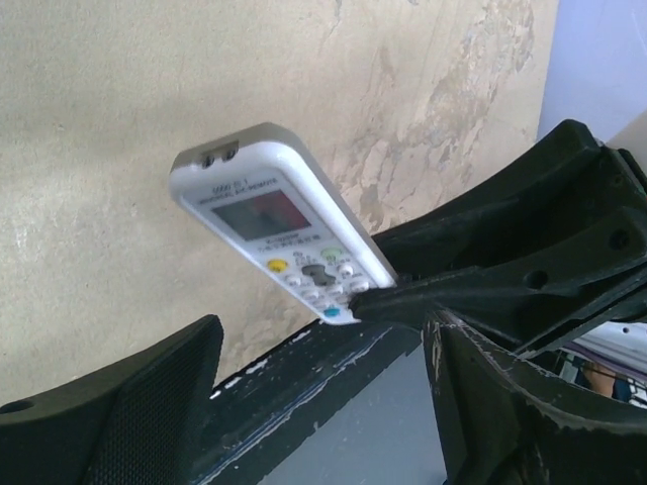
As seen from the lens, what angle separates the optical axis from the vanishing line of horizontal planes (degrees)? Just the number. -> 40
